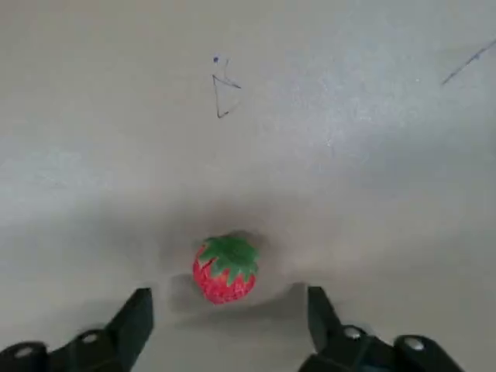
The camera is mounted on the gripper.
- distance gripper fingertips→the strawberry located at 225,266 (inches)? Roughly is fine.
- 1 in, roughly.
